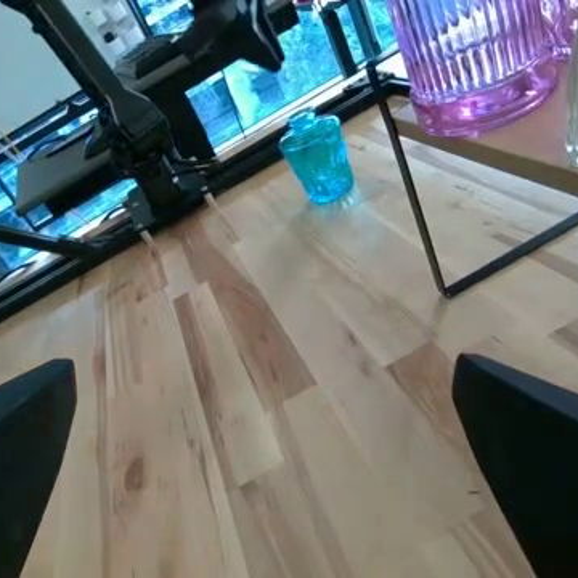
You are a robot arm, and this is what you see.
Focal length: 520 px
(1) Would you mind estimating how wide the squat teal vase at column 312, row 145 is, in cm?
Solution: 6 centimetres
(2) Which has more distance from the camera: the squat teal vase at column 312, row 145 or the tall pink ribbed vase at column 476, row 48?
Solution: the squat teal vase
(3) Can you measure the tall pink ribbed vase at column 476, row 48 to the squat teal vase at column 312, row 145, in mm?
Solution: 336 millimetres
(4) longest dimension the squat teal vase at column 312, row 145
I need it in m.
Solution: 0.11 metres
